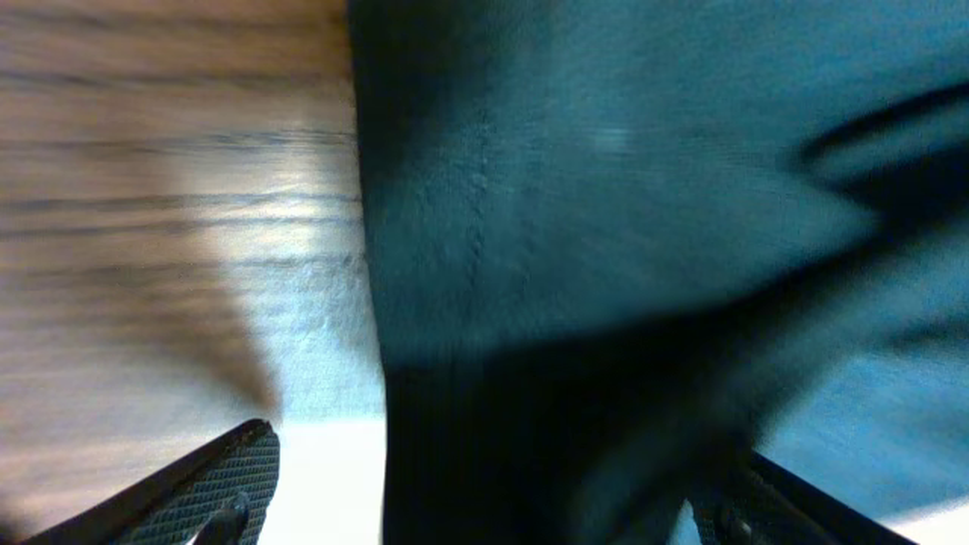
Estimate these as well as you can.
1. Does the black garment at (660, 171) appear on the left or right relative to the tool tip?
That's right.
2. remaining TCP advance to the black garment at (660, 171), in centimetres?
Approximately 1.5 cm.
